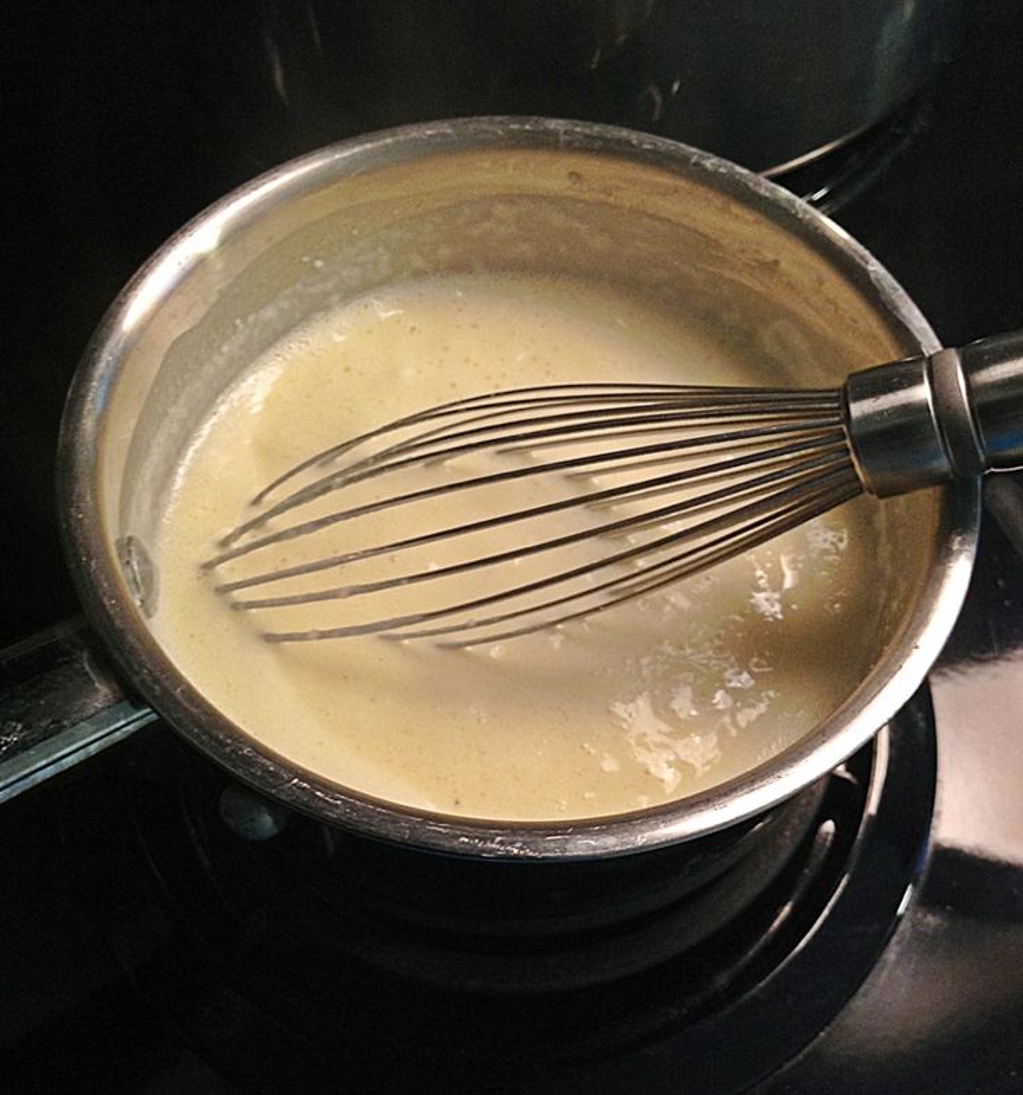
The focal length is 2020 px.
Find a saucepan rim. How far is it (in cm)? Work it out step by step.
Position in the image: (439, 826)
Opposite edges: (64, 443), (954, 610)
Apparent size = √((954 - 64)² + (610 - 443)²) = 906 px
Physical size ≈ 16.2 cm
Distance = focal length × physical size / apparent size = 2020 × 16.2 / 906 = 36.1 cm
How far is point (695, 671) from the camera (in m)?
0.42
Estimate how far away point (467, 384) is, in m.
0.46
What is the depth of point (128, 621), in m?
0.36
